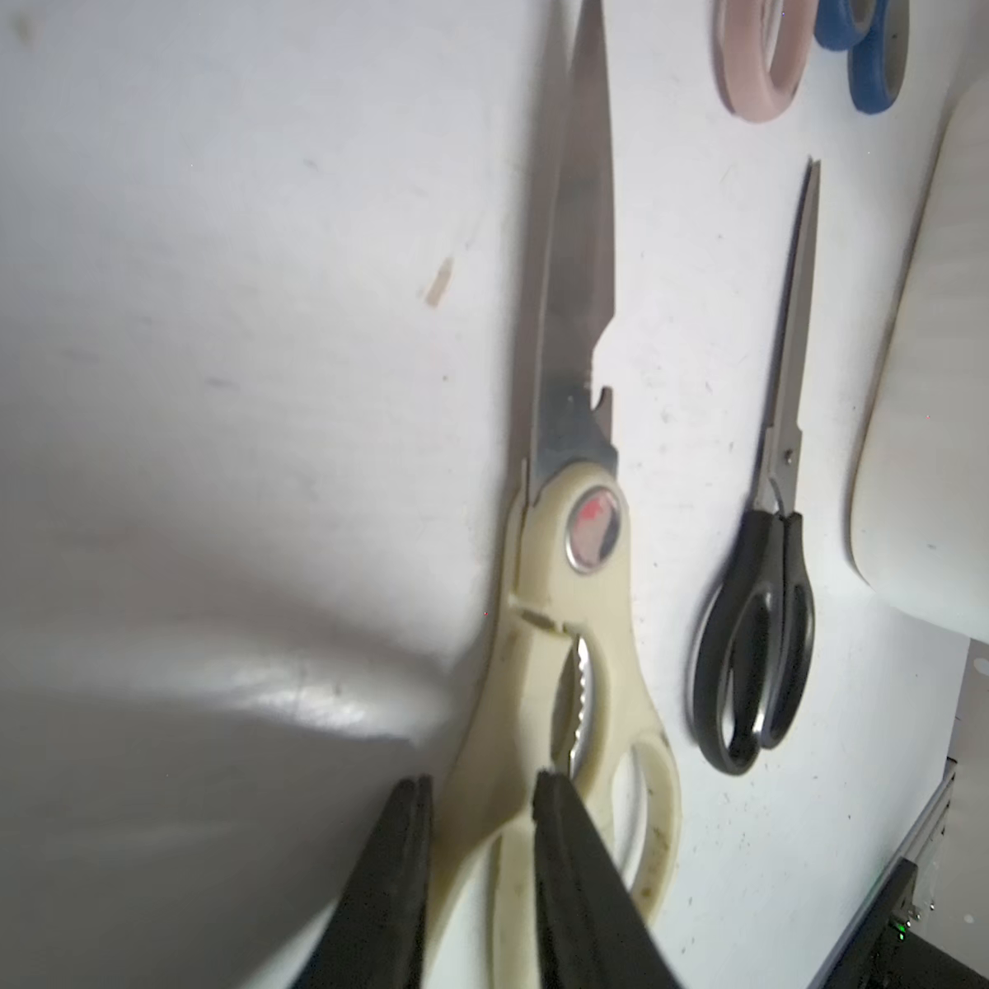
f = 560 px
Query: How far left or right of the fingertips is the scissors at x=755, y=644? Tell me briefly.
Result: 83 mm to the right, approximately.
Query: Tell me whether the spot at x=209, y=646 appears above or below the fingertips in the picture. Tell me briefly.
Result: In the picture, the spot at x=209, y=646 is above the fingertips.
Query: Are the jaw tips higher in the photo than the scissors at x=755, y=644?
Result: No.
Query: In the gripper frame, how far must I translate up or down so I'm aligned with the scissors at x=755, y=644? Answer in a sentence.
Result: Move 30 mm down.
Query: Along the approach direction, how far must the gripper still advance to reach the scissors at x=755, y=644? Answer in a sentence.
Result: It's 68 mm.
